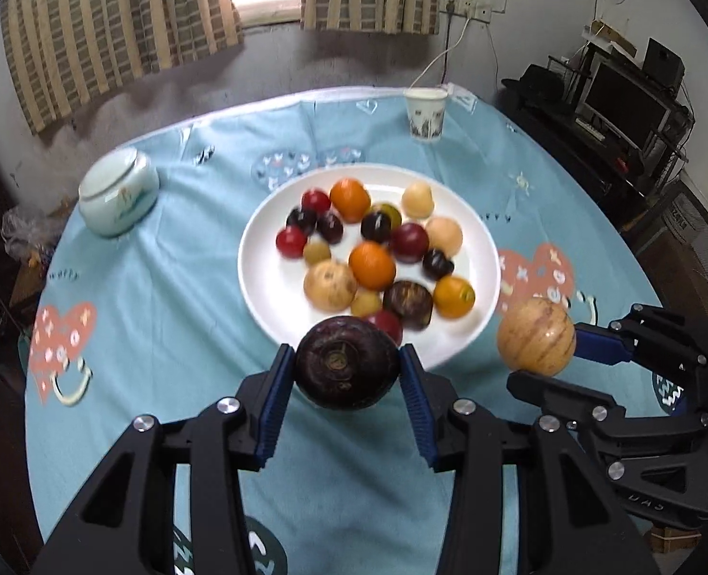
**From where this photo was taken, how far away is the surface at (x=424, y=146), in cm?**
It's about 42 cm away.

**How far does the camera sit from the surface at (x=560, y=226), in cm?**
About 34 cm from the camera.

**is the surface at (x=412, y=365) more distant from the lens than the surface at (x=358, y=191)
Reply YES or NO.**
NO

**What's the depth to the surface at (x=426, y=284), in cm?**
It's about 28 cm away.

